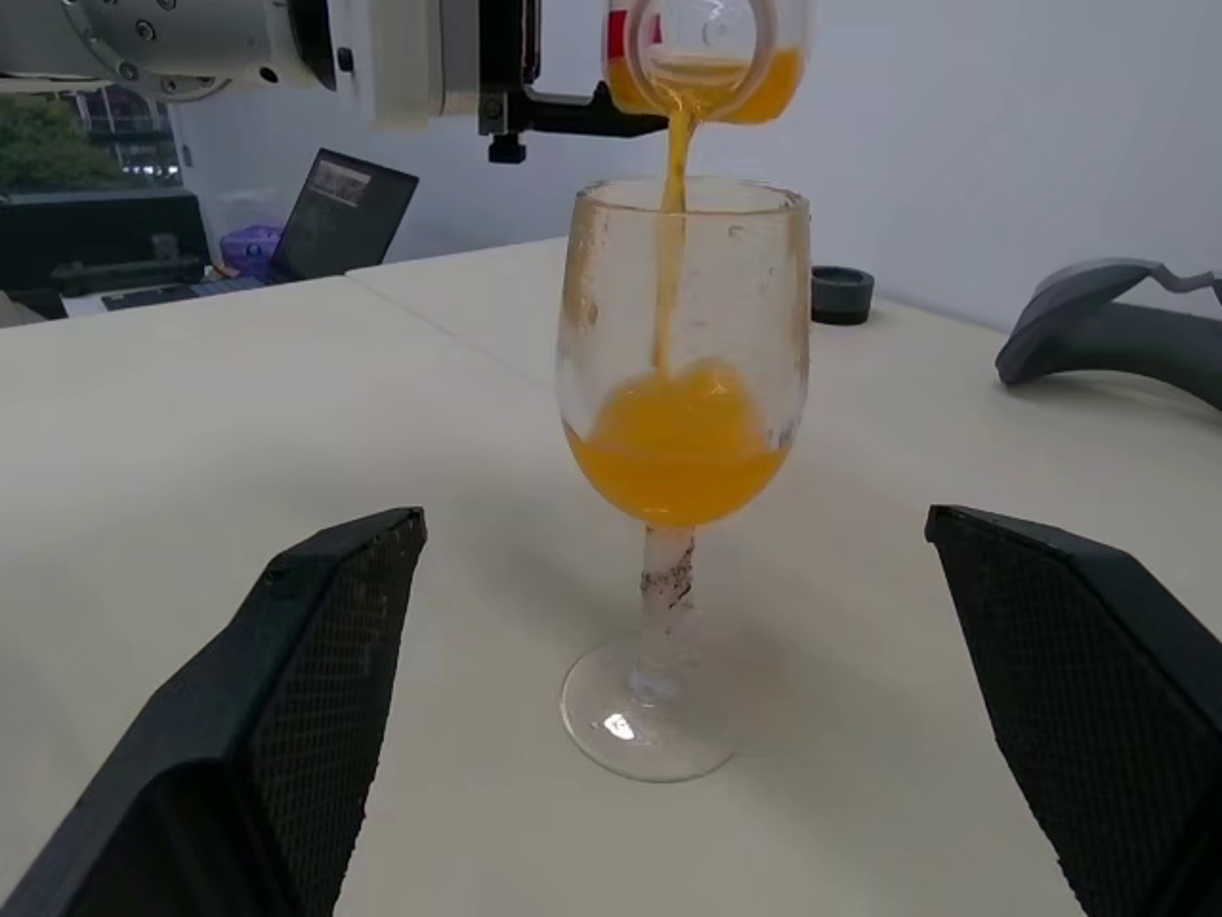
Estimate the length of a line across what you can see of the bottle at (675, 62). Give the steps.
Real size ~ 4.7 cm
Endpoints: (604, 62), (804, 62)
Size in pixels = 804 - 604 = 200 px
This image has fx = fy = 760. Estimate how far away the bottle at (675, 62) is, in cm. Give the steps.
Distance from the camera = focal length * real size / size in pixels = 760 * 4.7 / 200 = 17.9 cm
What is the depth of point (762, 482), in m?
0.210
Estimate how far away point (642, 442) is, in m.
0.195
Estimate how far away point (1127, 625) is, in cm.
6.6
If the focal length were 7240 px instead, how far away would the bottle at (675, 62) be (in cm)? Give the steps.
Distance from the camera = focal length * real size / size in pixels = 7240 * 4.7 / 200 = 170.1 cm
